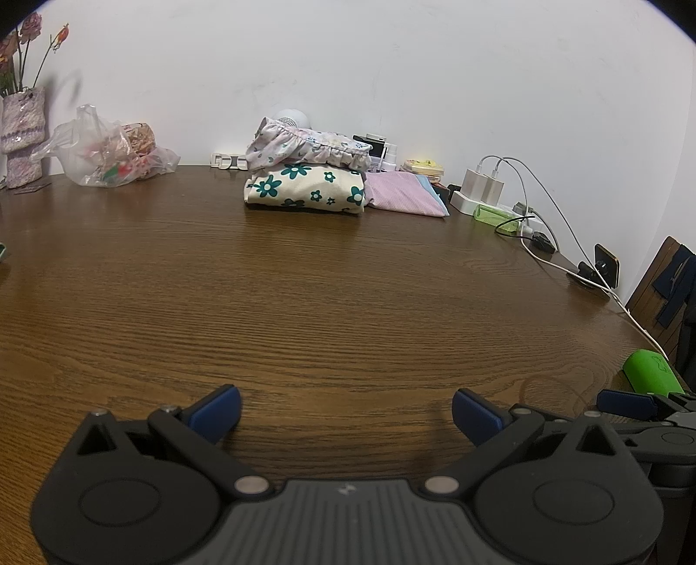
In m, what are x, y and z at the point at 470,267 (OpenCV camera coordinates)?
(0.146, -0.055, 0.361)

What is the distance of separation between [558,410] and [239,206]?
0.41m

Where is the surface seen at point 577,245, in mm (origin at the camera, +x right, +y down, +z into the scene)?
(672, -200, 755)

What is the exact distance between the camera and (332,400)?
170 mm

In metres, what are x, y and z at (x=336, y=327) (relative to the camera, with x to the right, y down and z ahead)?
(-0.008, 0.010, 0.222)

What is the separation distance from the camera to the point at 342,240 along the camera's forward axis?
34.7cm

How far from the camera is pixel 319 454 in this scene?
0.14 metres

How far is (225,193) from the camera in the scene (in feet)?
1.38

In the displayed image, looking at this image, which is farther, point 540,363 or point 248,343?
point 540,363

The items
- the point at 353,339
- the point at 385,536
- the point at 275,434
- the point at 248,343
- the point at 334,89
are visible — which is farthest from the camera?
the point at 334,89

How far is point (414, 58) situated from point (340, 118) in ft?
0.69

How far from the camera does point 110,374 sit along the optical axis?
14.5 cm

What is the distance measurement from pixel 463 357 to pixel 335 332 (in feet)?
0.31

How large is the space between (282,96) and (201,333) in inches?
22.00

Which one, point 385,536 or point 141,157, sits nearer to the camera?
point 385,536

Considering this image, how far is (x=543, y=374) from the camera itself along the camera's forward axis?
0.22 metres

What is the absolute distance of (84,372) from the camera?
14.0 cm

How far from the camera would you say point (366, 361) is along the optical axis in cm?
20.1

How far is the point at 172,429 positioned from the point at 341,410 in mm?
104

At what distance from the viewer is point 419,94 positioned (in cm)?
54.3

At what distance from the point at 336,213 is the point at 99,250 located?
0.30 m

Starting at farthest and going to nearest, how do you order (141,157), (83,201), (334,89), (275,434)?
(334,89) > (141,157) > (83,201) > (275,434)
